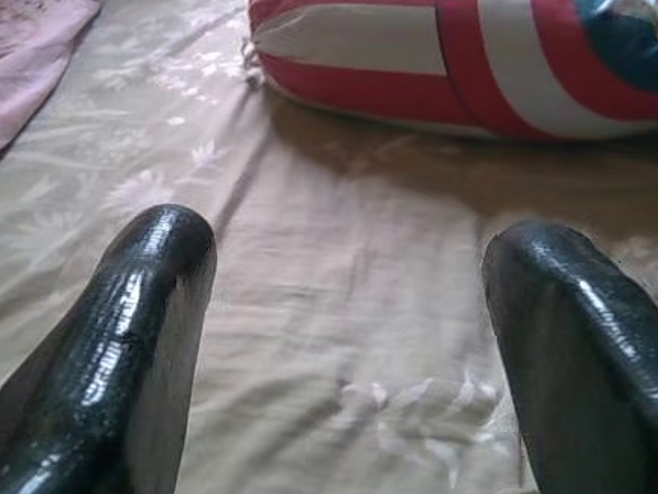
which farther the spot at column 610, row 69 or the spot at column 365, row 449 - The spot at column 610, row 69.
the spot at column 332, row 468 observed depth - 441 mm.
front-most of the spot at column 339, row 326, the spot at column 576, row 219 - The spot at column 339, row 326.
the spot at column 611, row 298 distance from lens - 74 mm.
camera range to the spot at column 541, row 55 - 661 mm.
